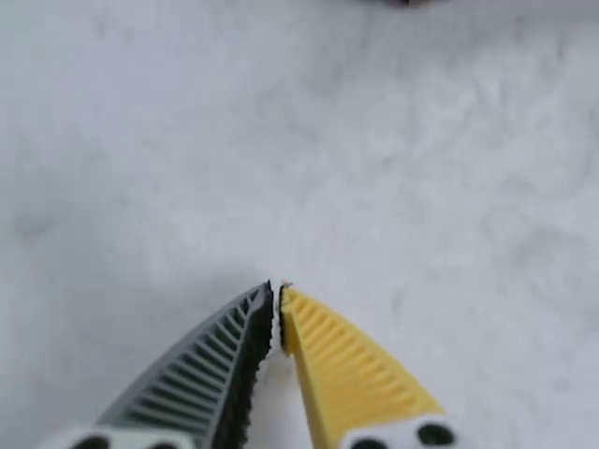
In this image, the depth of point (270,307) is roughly 13 centimetres.
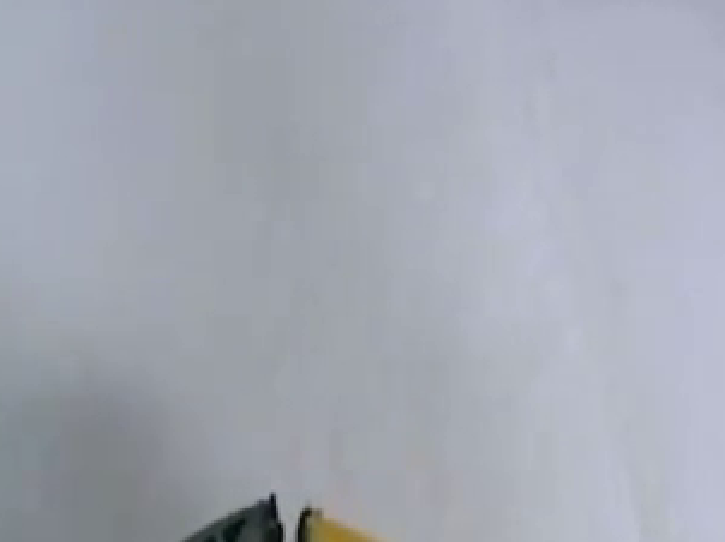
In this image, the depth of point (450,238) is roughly 21 centimetres.
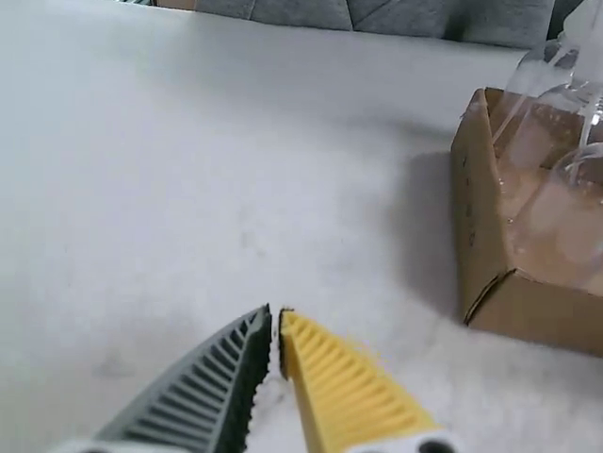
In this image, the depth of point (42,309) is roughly 20 centimetres.
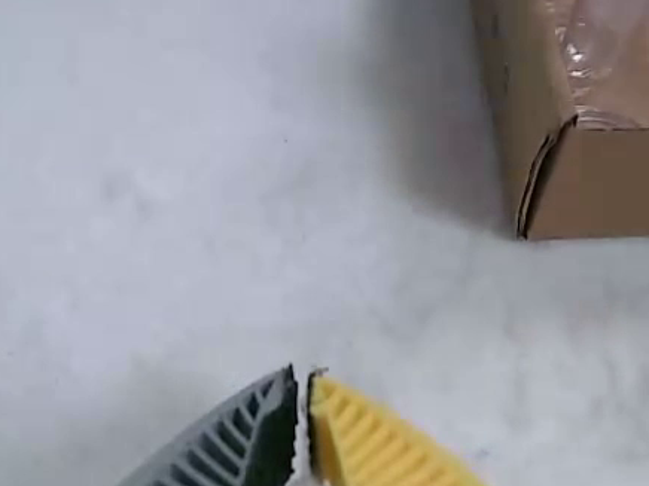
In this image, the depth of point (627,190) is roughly 17 centimetres.
